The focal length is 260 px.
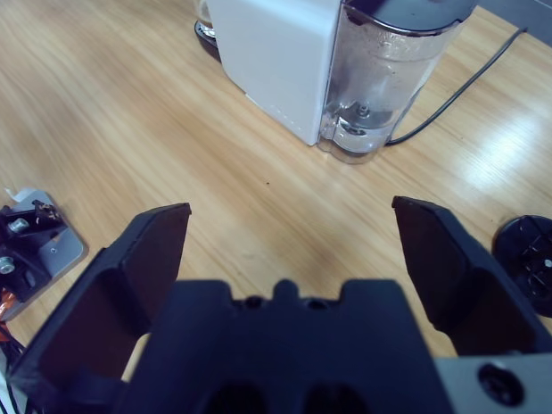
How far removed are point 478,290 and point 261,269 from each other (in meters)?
0.23

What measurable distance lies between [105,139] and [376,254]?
14.43 inches

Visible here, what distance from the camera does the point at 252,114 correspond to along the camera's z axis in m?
0.36

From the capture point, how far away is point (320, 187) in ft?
1.04

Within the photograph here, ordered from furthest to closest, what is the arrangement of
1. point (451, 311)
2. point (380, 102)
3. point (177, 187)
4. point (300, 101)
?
point (177, 187) → point (300, 101) → point (380, 102) → point (451, 311)

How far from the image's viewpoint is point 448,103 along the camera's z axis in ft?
1.17

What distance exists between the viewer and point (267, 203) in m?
0.31

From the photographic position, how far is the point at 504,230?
28.2cm

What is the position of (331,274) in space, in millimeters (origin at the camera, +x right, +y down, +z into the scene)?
(59, 72, 277)

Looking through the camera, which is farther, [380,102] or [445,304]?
[380,102]

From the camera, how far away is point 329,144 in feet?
1.06

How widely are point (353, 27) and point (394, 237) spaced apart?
205mm

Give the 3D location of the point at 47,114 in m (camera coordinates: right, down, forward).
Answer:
(-0.316, -0.128, 0.375)

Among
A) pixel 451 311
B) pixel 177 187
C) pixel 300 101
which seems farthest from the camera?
pixel 177 187

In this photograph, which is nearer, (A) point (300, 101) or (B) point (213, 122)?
(A) point (300, 101)

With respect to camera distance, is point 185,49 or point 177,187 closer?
point 177,187

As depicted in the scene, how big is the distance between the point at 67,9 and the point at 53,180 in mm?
355

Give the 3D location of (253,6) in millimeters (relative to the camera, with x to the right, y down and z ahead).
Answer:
(-20, -184, 250)

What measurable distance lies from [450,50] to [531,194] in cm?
24.7

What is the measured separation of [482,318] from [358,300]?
0.04 metres

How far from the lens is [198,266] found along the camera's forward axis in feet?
0.93

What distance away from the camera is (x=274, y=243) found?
29.2cm

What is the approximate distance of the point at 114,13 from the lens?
45.8 centimetres
